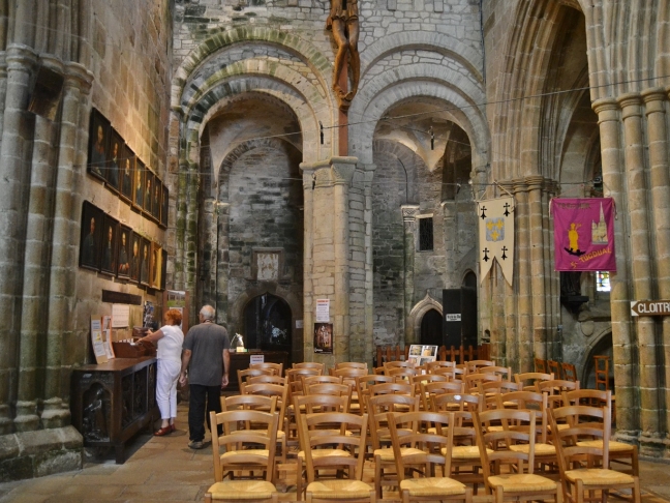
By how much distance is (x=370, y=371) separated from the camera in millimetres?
13919

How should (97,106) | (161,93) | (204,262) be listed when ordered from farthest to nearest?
1. (204,262)
2. (161,93)
3. (97,106)

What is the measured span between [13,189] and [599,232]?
7.17m

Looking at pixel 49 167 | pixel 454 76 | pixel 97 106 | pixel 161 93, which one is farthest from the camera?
pixel 454 76

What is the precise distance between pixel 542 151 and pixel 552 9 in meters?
2.68

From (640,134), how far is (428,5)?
761cm

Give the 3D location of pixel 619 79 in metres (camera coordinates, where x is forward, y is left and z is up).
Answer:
(8.18, -3.68, 2.22)

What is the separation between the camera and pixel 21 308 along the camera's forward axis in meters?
6.26

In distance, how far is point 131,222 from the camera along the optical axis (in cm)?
925

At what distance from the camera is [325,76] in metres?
13.5

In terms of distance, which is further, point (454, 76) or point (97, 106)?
point (454, 76)

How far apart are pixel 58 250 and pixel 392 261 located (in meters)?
13.5

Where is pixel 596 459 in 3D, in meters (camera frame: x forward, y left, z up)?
(5.33, -2.20, -1.74)

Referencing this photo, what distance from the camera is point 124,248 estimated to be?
8.69m

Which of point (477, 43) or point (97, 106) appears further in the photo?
point (477, 43)

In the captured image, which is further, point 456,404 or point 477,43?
point 477,43

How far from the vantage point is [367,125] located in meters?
13.8

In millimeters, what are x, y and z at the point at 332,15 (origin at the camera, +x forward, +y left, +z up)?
(13150, 55, 4949)

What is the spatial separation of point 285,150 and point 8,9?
12.3 meters

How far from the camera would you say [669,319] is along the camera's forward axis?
7.41 m

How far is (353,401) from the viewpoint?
309 inches

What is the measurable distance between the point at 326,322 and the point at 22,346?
7.40 m

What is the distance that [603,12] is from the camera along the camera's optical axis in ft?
28.0
